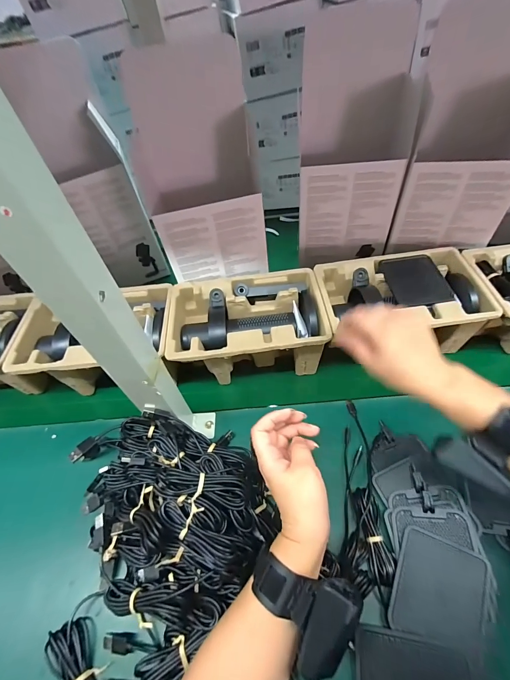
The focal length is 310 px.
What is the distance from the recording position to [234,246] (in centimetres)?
46.7

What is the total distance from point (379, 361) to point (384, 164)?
0.959 ft

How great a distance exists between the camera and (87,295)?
221 millimetres

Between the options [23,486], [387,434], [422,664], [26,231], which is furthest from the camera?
[23,486]

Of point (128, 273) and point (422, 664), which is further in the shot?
point (128, 273)

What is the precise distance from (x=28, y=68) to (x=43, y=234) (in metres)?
0.441

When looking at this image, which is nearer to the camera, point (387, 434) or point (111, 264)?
point (387, 434)

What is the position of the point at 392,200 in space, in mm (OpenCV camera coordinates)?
(211, -214, 478)

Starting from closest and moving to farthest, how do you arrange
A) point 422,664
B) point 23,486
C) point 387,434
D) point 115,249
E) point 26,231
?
point 26,231 → point 422,664 → point 387,434 → point 23,486 → point 115,249

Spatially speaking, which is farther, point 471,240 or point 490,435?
point 471,240

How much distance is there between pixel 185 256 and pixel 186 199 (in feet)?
0.349

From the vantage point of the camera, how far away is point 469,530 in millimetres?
334

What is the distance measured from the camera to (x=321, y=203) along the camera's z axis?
1.603 ft

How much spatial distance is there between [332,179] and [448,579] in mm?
505

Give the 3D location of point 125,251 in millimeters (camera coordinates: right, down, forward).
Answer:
(-245, -168, 588)

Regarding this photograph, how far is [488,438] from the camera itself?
29.4 cm

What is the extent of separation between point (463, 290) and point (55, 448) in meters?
0.650

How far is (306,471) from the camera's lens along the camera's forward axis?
0.973 feet

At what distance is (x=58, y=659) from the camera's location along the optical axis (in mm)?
312

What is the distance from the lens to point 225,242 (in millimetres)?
456

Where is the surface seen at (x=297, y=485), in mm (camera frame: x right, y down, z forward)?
(40, 135, 290)

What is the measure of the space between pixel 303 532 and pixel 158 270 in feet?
1.790

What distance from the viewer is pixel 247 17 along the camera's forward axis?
50.9 cm
